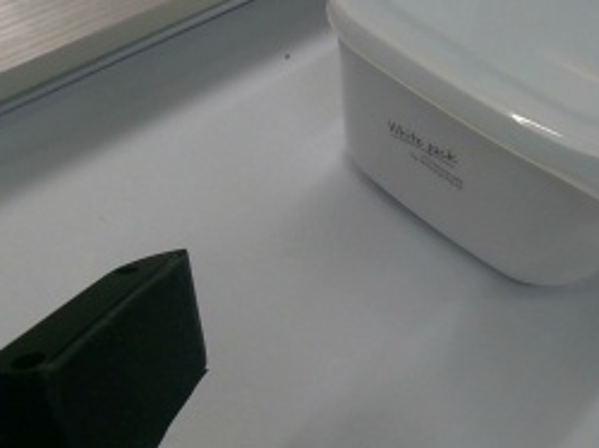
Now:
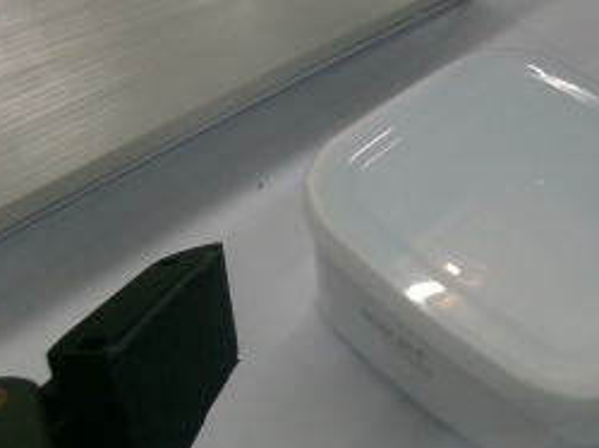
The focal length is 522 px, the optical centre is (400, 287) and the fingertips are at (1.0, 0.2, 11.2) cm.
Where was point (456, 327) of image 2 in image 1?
[492, 98]
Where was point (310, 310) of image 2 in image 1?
[337, 161]
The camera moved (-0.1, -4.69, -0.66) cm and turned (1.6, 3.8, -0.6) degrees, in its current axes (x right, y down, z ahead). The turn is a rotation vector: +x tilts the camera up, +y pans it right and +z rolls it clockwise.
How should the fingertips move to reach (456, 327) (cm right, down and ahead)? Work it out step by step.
Same point in image 1: (492, 98)
Lens distortion: small
Corrected for the turn = (492, 98) rotated by (-1.6, -3.8, 0.6) degrees = (458, 117)
Disparity in y = 117 - 327 = -210 px
Pixels from centre = 117 - 287 = -170 px
Depth = (focal length * move down - pixels from centre * move ahead) / disparity = (522 * (-4.69) - (-170) * (-0.66)) / (-210) = (-2448.18 - 112.2) / (-210) = -2560.38 / (-210) = 12.2 cm
Right of the camera = (x - centre x) * depth / focal length = (456 - 400) * 12.2 / 522 = 1.3 cm
Down from the camera = (y - centre y) * depth / focal length = (327 - 287) * 12.2 / 522 = 0.9 cm
From the fingertips = (right, down, depth) - fingertips = (1.3, 0.9, 12.2) - (1.0, 0.2, 11.2) = (0.3, 0.7, 1.0) cm
Would the fingertips close on that exact spot? maybe
